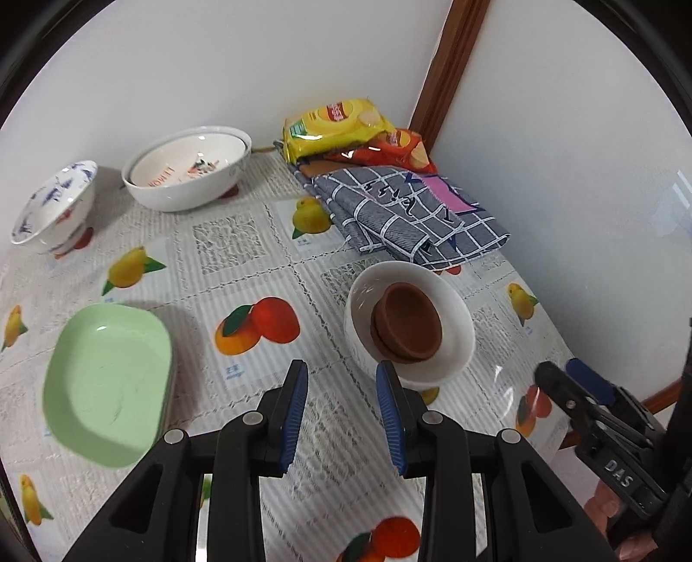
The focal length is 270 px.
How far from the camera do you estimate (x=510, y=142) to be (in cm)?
39.6

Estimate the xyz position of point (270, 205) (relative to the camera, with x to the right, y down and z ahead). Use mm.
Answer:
(-97, -129, 338)

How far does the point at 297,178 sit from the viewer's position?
38.9cm

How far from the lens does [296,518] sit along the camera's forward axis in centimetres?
15.8

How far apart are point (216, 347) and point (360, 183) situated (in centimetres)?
27.8

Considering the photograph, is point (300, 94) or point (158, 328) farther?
point (300, 94)

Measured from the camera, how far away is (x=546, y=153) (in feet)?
1.11

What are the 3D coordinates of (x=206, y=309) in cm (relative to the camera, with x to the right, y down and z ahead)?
(-13.5, 0.8, 24.1)

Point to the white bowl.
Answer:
(459,346)

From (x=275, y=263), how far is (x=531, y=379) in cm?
35.8

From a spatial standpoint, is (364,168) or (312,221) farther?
(364,168)

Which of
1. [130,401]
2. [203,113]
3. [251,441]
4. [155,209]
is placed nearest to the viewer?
[251,441]

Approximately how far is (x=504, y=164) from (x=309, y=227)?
1.468ft

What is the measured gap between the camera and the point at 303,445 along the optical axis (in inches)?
7.68

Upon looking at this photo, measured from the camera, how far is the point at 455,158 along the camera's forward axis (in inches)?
21.16

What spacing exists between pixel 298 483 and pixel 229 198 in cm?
35.7

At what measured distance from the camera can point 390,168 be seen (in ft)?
1.24

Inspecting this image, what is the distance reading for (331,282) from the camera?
0.29 meters
